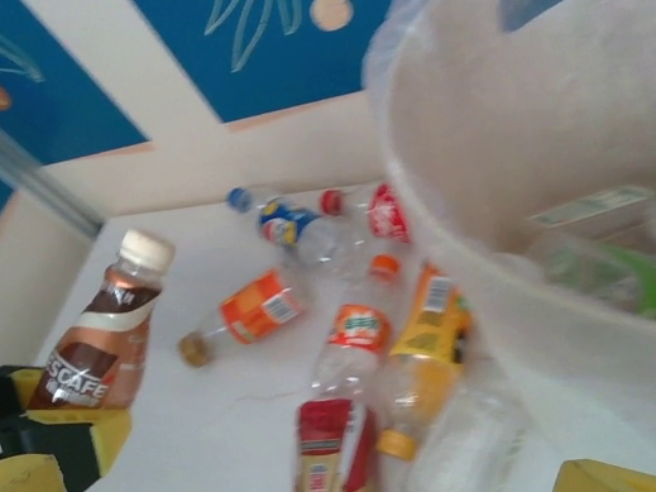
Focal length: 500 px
From the point of view of a person staring straight into this camera, is the green-labelled bottle near (626,277) toward their right or left?
1) right
2) left
2) left
Suppose a check flags an error unless the green-labelled bottle near (626,277) sits left of the gripper from the camera's view. Would the check pass?
1) yes
2) no
2) no
